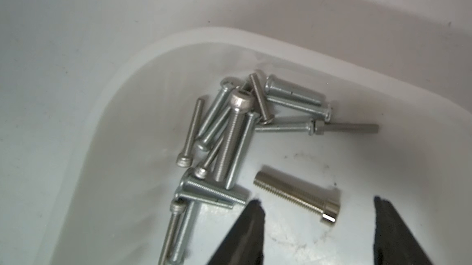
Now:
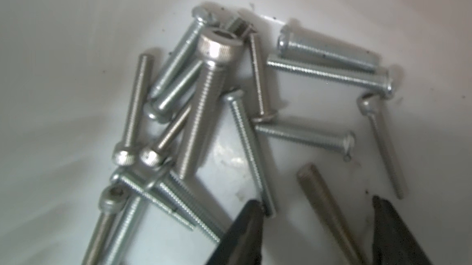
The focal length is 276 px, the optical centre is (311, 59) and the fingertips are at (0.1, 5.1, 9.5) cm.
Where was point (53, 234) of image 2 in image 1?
[142, 235]
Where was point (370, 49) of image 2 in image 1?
[318, 91]
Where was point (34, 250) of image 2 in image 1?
[134, 246]
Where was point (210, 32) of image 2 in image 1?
[235, 92]
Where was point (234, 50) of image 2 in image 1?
[248, 102]
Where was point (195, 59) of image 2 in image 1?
[225, 107]
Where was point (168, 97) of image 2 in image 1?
[209, 134]
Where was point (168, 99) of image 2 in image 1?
[209, 135]
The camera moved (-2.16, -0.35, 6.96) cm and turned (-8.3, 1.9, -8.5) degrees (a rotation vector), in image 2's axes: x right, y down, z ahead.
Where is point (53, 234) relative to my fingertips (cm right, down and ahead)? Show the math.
Same point in image 1: (142, 235)
Lens distortion: small, but non-square pixels can throw off triangulation
Estimated depth ~ 10.2 cm
Right of the camera ~ -9.6 cm
Down from the camera ~ 6.1 cm
From the fingertips = (right, down, depth) - fingertips = (-9.6, 6.1, 10.2) - (0.1, 5.1, 9.5) = (-9.7, 1.0, 0.7) cm
Between the fingers? no
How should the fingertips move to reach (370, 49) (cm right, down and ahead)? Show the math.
Same point in image 1: (318, 91)
Lens distortion: small
Corrected for the turn = (318, 91) rotated by (8.3, -1.9, 8.5) degrees = (307, 51)
Disparity in x = 307 - 370 = -63 px
Pixels from centre = 307 - 311 = -4 px
Depth = (focal length * move right - pixels from centre * move ahead) / disparity = (276 * (-2.16) - (-4) * 6.96) / (-63) = (-596.16 - (-27.84)) / (-63) = -568.32 / (-63) = 9.0 cm
Right of the camera = (x - centre x) * depth / focal length = (370 - 311) * 9.0 / 276 = 1.9 cm
Down from the camera = (y - centre y) * depth / focal length = (49 - 59) * 9.0 / 276 = -0.3 cm
From the fingertips = (right, down, depth) - fingertips = (1.9, -0.3, 9.0) - (0.1, 5.1, 9.5) = (1.8, -5.4, -0.5) cm
Between the fingers? no
